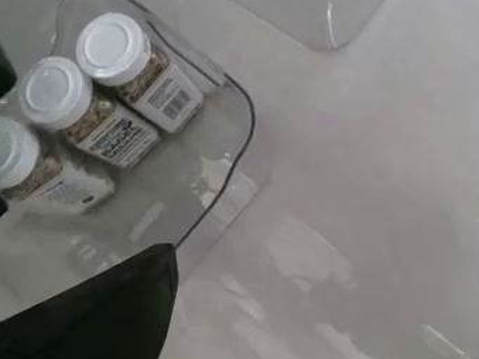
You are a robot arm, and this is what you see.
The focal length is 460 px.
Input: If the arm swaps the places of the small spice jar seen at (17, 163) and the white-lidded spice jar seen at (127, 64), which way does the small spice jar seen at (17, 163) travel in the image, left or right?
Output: right
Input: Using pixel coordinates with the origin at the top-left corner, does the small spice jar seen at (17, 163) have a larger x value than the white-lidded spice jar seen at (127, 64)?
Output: no
